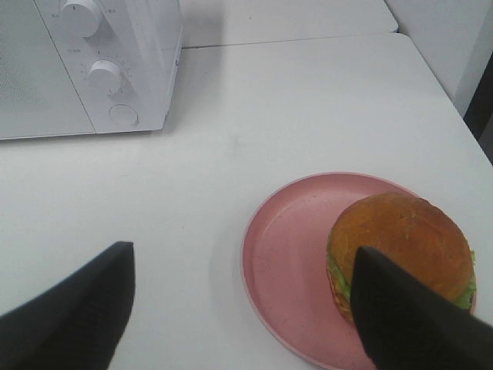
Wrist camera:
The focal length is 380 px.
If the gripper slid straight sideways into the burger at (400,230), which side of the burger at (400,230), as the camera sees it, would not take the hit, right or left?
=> right
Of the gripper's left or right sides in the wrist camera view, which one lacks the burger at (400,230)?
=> left
